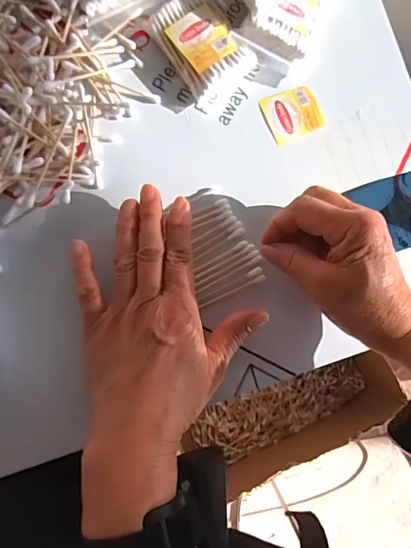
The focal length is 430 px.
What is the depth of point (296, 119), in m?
0.34
